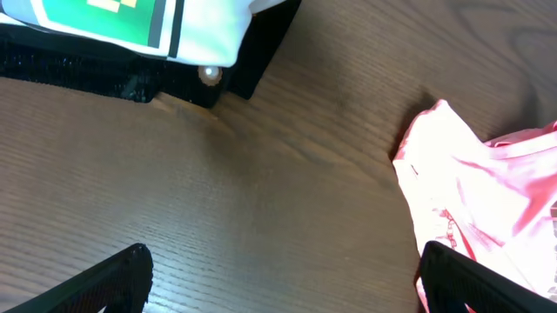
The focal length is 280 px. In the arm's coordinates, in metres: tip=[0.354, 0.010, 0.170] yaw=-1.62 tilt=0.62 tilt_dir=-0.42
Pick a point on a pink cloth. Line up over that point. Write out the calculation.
Pink cloth: pixel (479, 186)
Where the gripper would land: (232, 212)
Offset right in the image: about 0.279 m
Offset up in the image: about 0.028 m
Image right, in the arm's axes = (cos(yaw), sin(yaw)) = (cos(-1.62), sin(-1.62)) = (-0.049, -0.999)
Image up, in the arm's axes = (-sin(yaw), cos(yaw)) = (0.999, -0.049)
Move = offset right * image right + offset up * image up = 0.279 * (-0.049, -0.999) + 0.028 * (0.999, -0.049) = (0.014, -0.280) m
Target = tip + move = (0.354, 0.010) + (0.014, -0.280) = (0.368, -0.270) m
Distance to move = sqrt(0.014^2 + (-0.280)^2) = 0.280 m
Lined up before the move (within 0.02 m)? 0.280 >= 0.02, so no
